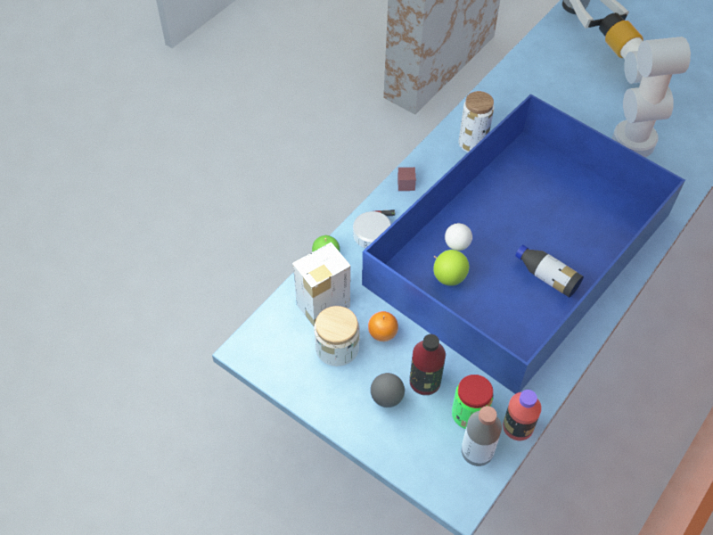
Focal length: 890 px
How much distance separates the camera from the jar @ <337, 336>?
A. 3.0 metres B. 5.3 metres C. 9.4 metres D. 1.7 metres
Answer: D.
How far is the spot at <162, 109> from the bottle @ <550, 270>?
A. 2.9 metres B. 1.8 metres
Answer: B.
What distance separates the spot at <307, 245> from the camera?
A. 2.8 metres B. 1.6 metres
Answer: A.
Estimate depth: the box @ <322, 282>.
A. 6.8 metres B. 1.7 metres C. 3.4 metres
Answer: B.
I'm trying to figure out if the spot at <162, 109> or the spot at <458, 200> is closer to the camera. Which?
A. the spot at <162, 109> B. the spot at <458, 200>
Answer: B.
